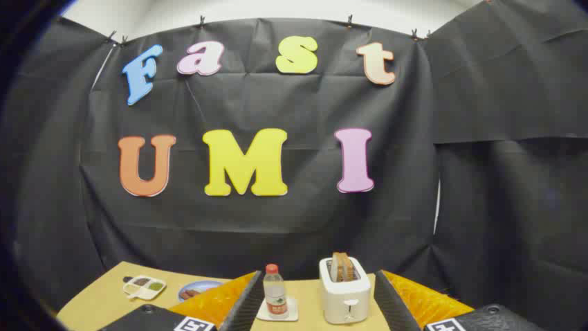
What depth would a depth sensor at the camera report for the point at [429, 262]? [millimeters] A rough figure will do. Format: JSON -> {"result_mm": 892}
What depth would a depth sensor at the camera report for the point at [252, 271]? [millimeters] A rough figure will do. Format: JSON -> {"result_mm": 892}
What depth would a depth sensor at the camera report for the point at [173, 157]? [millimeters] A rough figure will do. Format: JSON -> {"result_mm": 903}
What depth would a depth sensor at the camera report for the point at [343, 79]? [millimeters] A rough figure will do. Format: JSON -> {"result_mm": 969}
